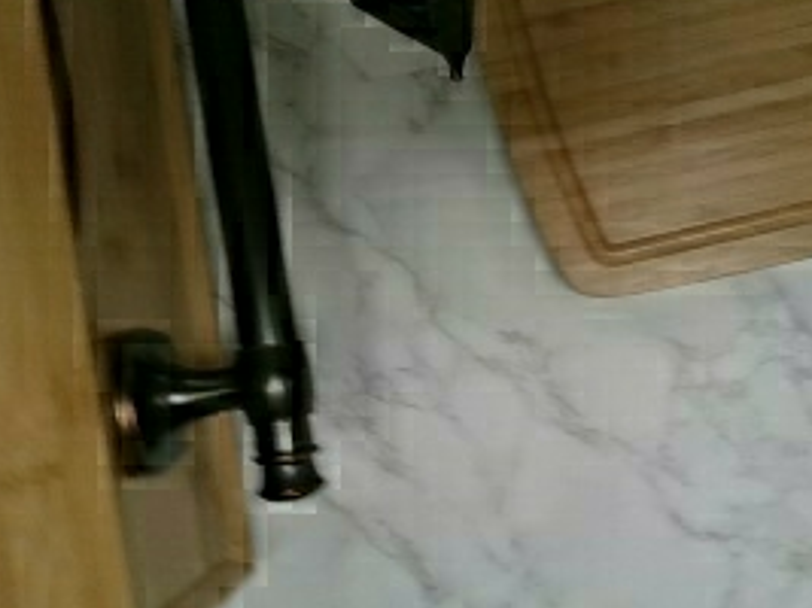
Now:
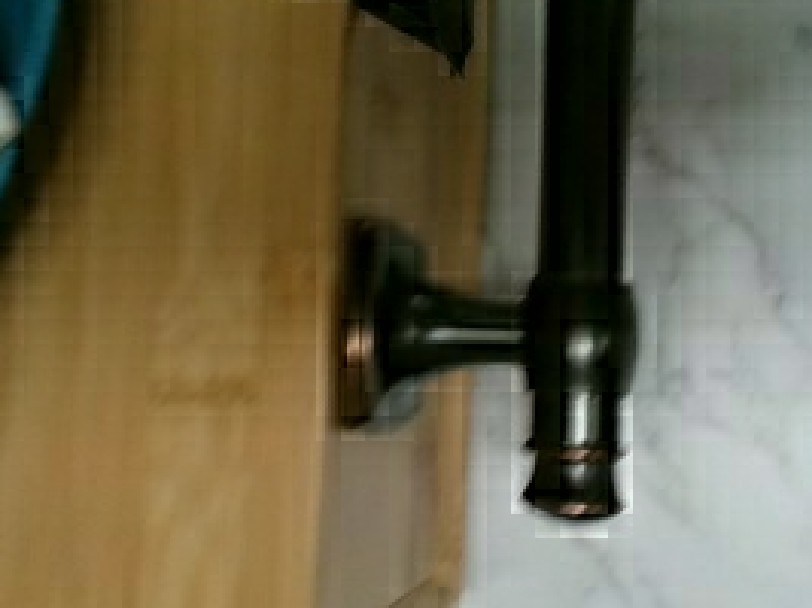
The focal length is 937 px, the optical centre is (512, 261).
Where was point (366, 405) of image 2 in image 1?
[140, 459]
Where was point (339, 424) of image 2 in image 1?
[122, 477]
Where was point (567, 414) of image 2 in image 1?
[274, 433]
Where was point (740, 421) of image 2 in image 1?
[421, 398]
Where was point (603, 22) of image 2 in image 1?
[249, 181]
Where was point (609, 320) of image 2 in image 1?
[290, 368]
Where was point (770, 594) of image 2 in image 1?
[461, 507]
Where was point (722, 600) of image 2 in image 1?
[431, 519]
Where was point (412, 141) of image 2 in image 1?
[142, 269]
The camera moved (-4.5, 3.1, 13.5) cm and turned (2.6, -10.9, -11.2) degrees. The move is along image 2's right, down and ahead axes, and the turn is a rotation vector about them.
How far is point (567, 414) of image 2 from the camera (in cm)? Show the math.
Same point in image 1: (274, 433)
Lens distortion: small
Corrected for the turn = (274, 433) rotated by (-2.6, 10.9, 11.2) degrees = (423, 439)
Disparity in x = 423 − 567 = -144 px
Pixels from centre = 423 − 512 = -89 px
Depth = (focal length × move right − pixels from centre × move ahead) / disparity = (937 × (-4.5) − (-89) × 13.5) / (-144) = (-4216.5 − (-1201.5)) / (-144) = -3015 / (-144) = 20.9 cm
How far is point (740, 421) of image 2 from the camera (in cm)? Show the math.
Same point in image 1: (421, 398)
Lens distortion: small
Corrected for the turn = (421, 398) rotated by (-2.6, 10.9, 11.2) degrees = (569, 438)
Disparity in x = 569 − 740 = -171 px
Pixels from centre = 569 − 512 = 57 px
Depth = (focal length × move right − pixels from centre × move ahead) / disparity = (937 × (-4.5) − 57 × 13.5) / (-171) = (-4216.5 − 769.5) / (-171) = -4986 / (-171) = 29.2 cm
